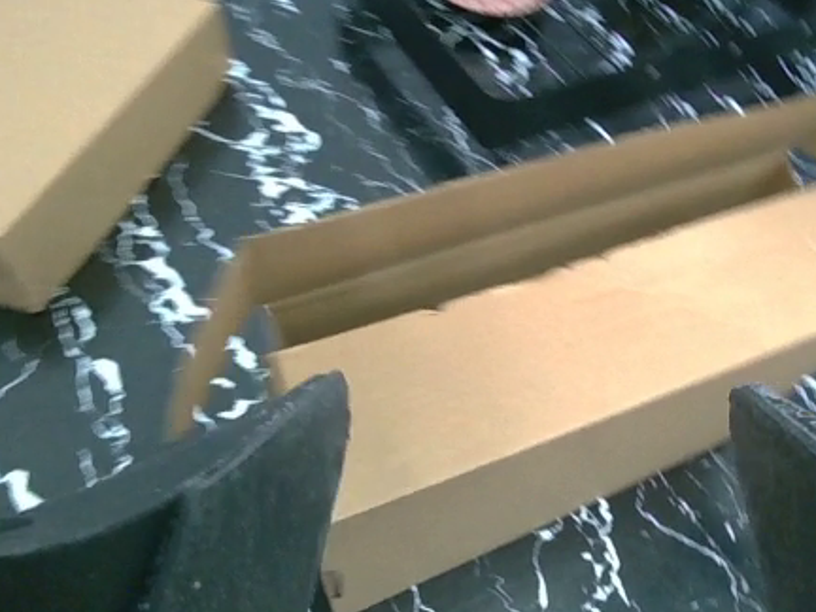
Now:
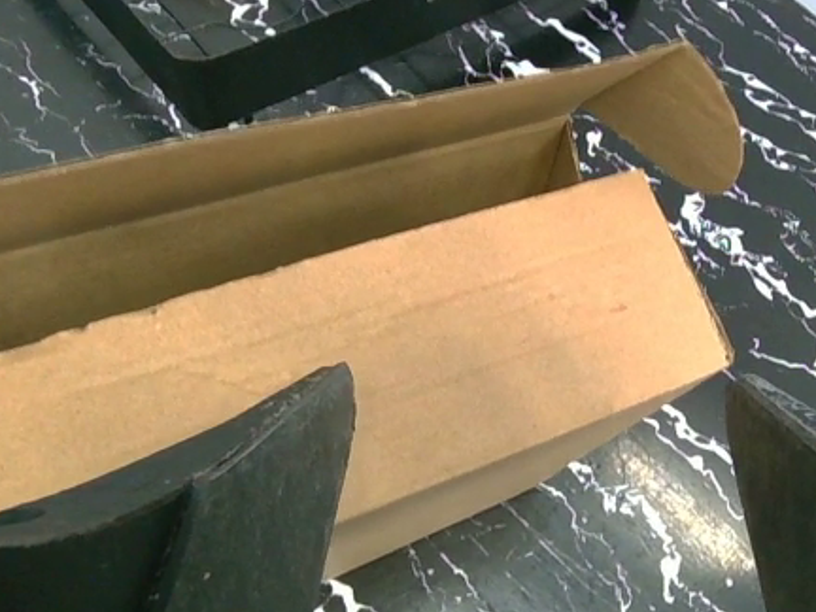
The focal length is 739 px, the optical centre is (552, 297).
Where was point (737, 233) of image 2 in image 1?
out of view
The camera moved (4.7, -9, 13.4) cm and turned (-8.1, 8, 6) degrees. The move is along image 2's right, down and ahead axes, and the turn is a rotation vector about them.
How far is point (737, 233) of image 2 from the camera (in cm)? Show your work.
In image 1: out of view, so can't triangulate
Depth ≈ 46.8 cm
